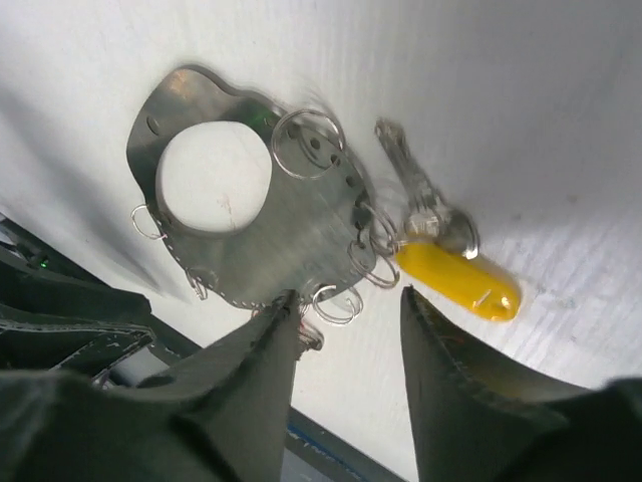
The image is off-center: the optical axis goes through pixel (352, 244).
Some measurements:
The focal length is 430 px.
Input: Determine where the yellow-tagged key lies with respect to the gripper's fingertips, reporting x, y, z in mm with camera axes x right, y up, z backward.
Output: [36, 7, 0]
